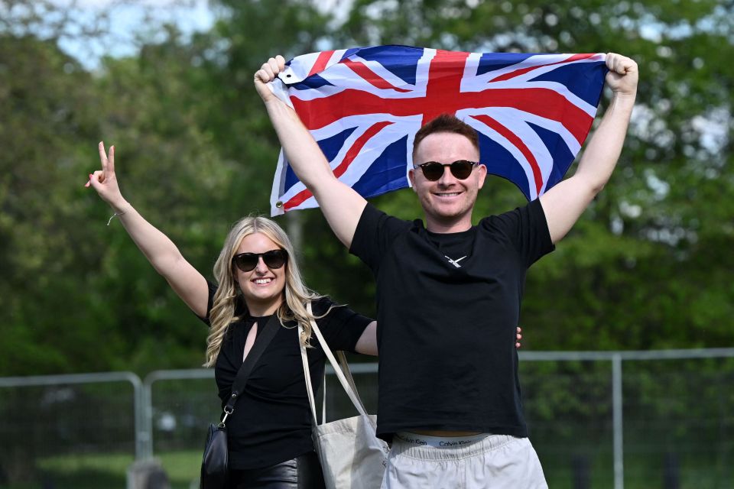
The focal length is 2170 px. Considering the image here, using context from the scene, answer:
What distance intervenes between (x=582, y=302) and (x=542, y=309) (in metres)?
1.20

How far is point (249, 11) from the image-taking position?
50187 mm

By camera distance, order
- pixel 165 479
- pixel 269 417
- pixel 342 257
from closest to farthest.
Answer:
pixel 269 417 < pixel 165 479 < pixel 342 257

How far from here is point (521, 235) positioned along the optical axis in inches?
262

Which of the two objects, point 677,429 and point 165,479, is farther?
point 677,429

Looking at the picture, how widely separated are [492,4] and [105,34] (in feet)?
35.4

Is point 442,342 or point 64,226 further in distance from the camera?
point 64,226

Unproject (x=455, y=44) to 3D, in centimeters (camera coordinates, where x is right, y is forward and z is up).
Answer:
(167, 4122, 379)

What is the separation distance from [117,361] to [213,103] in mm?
8189

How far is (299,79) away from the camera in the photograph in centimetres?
787

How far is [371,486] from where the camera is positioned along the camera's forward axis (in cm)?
796

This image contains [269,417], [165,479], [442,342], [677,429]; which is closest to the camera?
[442,342]

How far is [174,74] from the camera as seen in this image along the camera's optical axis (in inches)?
1592

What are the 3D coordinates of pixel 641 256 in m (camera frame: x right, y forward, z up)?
(4.89, 38.78, -0.21)

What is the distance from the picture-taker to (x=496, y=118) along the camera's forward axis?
870cm

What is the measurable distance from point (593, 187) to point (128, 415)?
1705 cm

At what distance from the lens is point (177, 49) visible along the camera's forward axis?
37781mm

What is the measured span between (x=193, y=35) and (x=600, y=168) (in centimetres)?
4238

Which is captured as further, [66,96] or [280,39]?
[280,39]

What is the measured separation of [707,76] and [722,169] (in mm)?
2239

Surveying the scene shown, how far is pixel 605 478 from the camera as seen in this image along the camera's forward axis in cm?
2272

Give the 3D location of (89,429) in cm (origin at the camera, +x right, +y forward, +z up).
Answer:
(-301, 2362, -201)

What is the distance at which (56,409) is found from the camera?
23.7m
